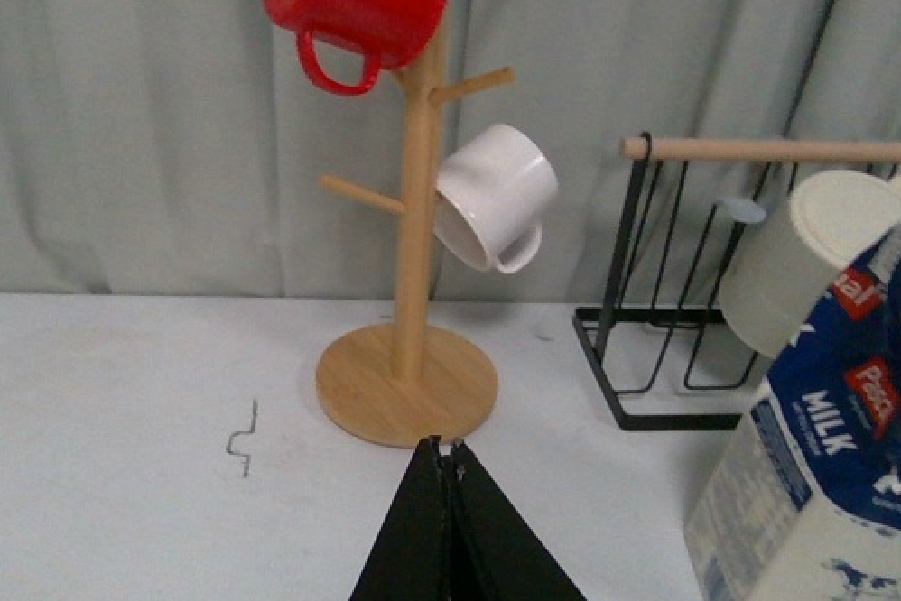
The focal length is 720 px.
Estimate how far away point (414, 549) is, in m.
0.08
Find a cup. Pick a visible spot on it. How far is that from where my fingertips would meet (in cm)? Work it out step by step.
Where the fingertips would meet: at (426, 444), depth ≈ 10.2 cm
Cup: at (497, 183), depth ≈ 43.0 cm
Forward = object depth − fingertip depth = 43.0 − 10.2 = 32.8 cm
Right of the fingertips ≈ 7.1 cm
Down from the fingertips ≈ -8.7 cm
Total distance = √(forward² + right² + down²) = √(32.8² + 7.1² + (-8.7)²) = 34.7 cm
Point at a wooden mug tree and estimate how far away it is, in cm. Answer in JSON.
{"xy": [401, 381], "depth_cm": 49.4}
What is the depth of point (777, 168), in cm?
49.2
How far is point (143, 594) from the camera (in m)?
0.37
